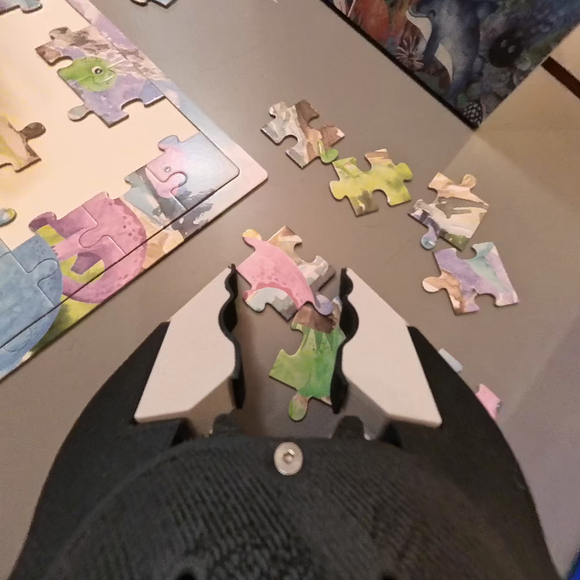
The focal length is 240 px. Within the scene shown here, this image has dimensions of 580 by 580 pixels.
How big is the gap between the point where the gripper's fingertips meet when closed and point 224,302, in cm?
6.1

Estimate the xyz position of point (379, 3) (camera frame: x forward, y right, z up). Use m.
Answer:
(0.199, 0.073, 0.234)

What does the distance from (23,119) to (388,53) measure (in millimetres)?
291

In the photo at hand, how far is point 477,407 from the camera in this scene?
64 mm

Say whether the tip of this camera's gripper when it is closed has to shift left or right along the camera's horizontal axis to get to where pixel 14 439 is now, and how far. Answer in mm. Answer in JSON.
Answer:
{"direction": "left", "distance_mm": 139}

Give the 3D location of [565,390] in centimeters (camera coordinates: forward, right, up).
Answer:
(15.1, 17.2, -6.2)

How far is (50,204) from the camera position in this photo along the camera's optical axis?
0.15 metres

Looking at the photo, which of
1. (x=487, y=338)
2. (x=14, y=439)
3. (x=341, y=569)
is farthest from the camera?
(x=487, y=338)

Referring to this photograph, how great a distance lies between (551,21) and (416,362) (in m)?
0.24

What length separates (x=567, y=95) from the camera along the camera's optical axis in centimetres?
21.9

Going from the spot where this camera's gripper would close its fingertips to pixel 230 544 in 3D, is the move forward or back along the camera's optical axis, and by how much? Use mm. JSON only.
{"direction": "back", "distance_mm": 113}

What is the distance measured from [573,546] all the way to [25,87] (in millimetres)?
445

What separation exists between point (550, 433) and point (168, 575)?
0.21 m

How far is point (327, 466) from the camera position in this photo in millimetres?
49

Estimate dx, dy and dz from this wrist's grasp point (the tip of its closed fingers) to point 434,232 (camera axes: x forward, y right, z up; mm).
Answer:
(20, 103, 27)

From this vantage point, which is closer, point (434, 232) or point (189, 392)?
point (189, 392)

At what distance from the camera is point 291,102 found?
0.19 metres

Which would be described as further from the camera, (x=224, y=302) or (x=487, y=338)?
(x=487, y=338)

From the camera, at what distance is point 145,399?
6.5 cm

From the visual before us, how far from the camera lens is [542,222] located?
0.18 meters

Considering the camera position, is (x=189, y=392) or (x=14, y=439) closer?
(x=189, y=392)

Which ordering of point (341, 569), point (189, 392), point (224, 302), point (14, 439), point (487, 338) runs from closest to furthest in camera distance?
point (341, 569)
point (189, 392)
point (224, 302)
point (14, 439)
point (487, 338)

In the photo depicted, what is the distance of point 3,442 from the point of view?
12.3cm

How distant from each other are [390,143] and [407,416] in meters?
0.20

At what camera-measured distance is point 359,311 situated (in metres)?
0.10

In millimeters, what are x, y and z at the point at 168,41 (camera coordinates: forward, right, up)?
(197, -98, 201)

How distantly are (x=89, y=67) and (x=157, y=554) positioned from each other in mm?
285
